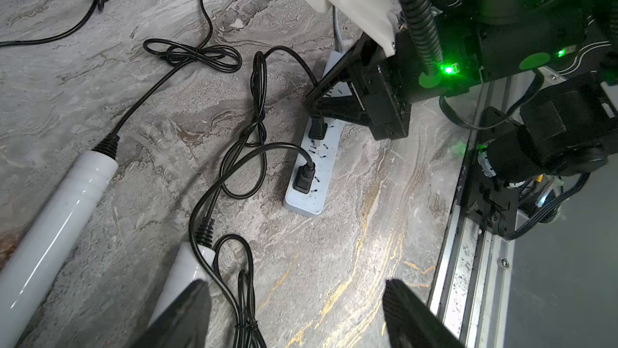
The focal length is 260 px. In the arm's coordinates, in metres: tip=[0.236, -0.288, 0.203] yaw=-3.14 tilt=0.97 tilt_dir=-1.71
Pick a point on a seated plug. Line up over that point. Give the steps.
Seated plug: pixel (303, 179)
Where the gripper would land: (262, 295)
Error right in the picture ≈ 0.036 m
Error up in the picture ≈ 0.106 m
Picture right, in the arm's axes = (cos(yaw), sin(yaw)) = (cos(-3.14), sin(-3.14)) = (-1.000, -0.002)
Picture up, in the arm's axes = (-sin(yaw), cos(yaw)) = (0.002, -1.000)
Move = error right * picture right + error up * picture up = 0.036 * (-1.000, -0.002) + 0.106 * (0.002, -1.000) = (-0.036, -0.106) m
Goal = tip + move = (0.236, -0.288) + (-0.036, -0.106) = (0.200, -0.394) m
Length of the move = sqrt((-0.036)^2 + (-0.106)^2) = 0.112 m
Lined up before moving (within 0.02 m)? 0.112 >= 0.02, so no
